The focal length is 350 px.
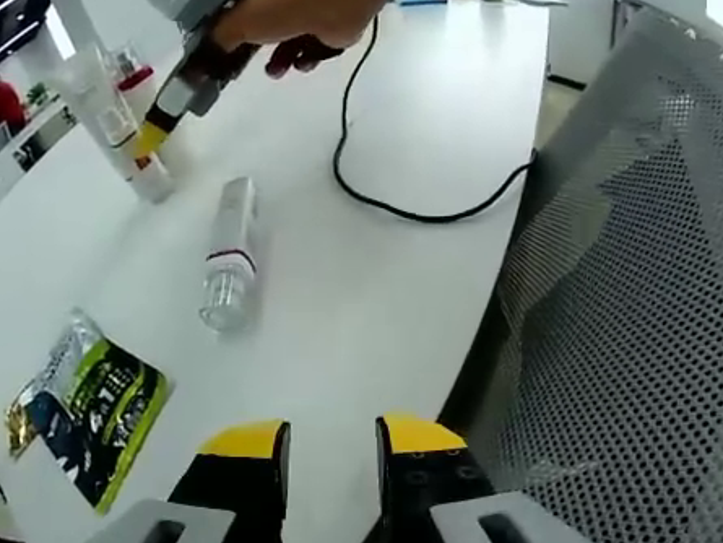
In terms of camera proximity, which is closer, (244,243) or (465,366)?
(465,366)

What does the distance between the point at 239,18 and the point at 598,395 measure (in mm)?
274

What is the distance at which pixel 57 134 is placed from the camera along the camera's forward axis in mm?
2732

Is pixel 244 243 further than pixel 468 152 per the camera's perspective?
No

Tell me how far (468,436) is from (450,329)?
0.195 feet

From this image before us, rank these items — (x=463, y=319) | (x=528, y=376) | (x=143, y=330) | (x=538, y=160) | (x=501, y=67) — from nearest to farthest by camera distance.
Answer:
1. (x=528, y=376)
2. (x=463, y=319)
3. (x=143, y=330)
4. (x=538, y=160)
5. (x=501, y=67)

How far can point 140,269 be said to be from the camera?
0.829 ft

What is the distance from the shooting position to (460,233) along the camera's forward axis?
0.222 meters

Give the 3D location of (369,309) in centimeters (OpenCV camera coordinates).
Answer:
(0.5, 2.2, 19.9)

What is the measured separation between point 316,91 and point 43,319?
423mm

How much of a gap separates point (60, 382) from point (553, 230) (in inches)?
15.14

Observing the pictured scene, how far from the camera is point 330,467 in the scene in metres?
0.148

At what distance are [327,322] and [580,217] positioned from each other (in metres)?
0.166

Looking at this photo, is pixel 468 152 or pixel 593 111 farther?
pixel 468 152

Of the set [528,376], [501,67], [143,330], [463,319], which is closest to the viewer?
[528,376]

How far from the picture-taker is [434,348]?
178mm

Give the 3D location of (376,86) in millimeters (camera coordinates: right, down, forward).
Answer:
(22, -224, 377)

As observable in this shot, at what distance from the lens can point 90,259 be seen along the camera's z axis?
10.92 inches

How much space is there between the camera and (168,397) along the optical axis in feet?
0.589

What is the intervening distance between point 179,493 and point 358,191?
236mm

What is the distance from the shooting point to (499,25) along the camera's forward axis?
20.51 inches

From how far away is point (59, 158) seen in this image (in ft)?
1.797

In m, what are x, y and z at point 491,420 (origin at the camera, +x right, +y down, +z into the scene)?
(0.068, 0.075, 0.156)
